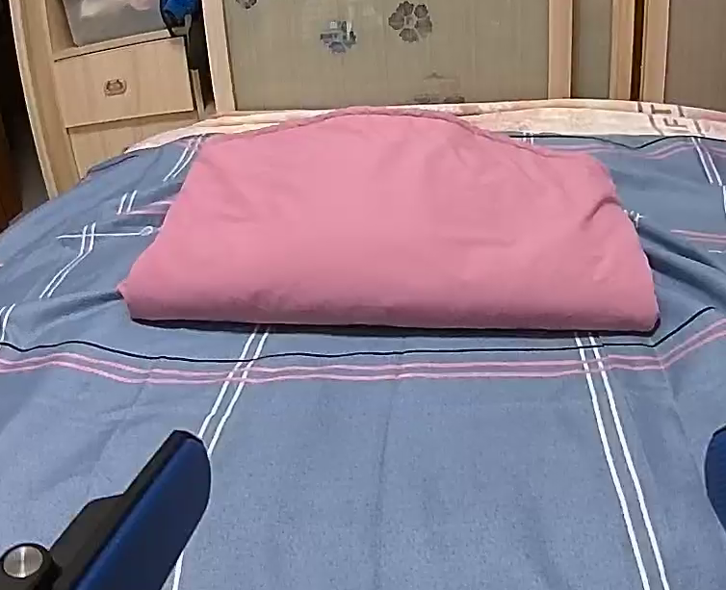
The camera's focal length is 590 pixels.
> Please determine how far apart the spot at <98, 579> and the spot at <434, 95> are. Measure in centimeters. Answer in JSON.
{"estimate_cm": 132.4}
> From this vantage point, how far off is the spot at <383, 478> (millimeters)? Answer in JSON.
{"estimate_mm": 418}
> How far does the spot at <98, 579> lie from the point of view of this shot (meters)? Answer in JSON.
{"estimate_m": 0.075}
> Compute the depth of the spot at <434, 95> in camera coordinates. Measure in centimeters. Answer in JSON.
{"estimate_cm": 128.7}
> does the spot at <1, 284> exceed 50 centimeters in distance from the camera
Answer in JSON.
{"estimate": true}
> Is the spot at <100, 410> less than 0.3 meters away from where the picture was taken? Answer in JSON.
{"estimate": false}
